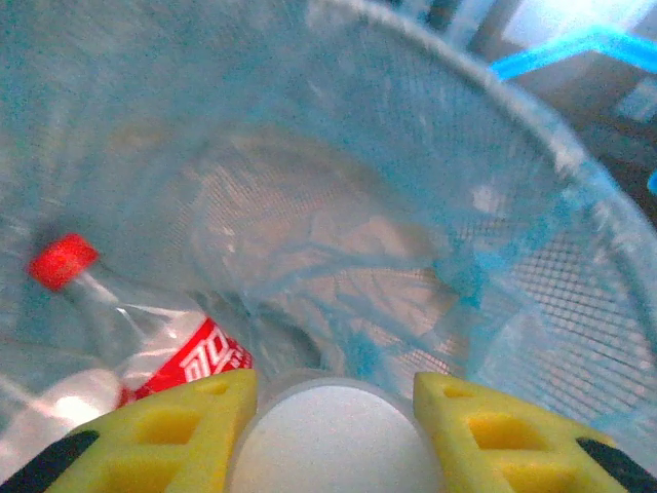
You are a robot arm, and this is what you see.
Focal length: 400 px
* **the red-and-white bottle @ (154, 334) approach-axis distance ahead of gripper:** 10.2 centimeters
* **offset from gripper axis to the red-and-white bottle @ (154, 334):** 9.8 centimeters to the left; 6.8 centimeters down
